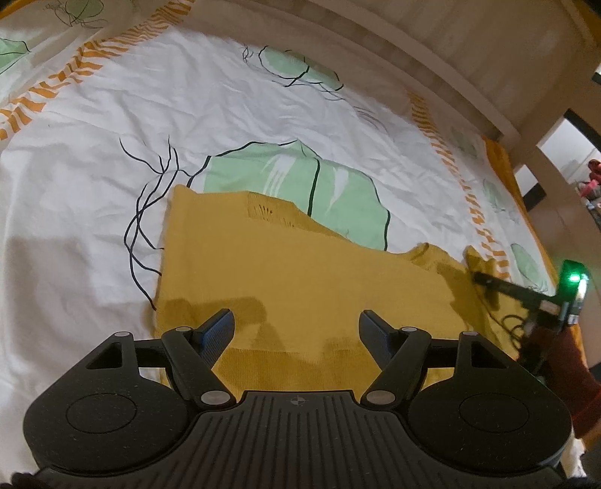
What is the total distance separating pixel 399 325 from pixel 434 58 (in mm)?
963

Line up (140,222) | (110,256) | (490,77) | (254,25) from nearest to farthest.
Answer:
1. (110,256)
2. (140,222)
3. (254,25)
4. (490,77)

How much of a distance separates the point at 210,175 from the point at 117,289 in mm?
148

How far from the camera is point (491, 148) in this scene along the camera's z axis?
0.84 meters

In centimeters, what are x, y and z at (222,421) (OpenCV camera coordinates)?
(-1.6, 3.7, 5.2)

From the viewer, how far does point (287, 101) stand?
431 mm

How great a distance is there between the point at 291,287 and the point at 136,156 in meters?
0.20

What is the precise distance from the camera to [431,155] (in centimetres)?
53.8

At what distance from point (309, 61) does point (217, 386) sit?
2.498ft

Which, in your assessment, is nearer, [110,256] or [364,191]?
[110,256]

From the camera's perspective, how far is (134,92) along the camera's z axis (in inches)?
11.15

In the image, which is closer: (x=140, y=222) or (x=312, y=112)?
(x=140, y=222)

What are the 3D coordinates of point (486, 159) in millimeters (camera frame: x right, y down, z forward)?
(687, -335, 803)

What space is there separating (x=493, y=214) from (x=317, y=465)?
720 millimetres

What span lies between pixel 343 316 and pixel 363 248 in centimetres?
8.4

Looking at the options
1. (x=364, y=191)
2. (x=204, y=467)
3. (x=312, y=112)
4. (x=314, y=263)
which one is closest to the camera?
(x=204, y=467)

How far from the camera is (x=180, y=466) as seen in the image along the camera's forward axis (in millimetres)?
38

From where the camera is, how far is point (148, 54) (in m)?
0.35

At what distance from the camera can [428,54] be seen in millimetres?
712

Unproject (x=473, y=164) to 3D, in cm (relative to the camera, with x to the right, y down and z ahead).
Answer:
(53.4, -26.5, 69.7)

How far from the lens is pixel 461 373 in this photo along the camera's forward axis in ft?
0.21

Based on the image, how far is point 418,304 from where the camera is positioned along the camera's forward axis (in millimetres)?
270

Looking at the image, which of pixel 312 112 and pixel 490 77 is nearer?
pixel 312 112
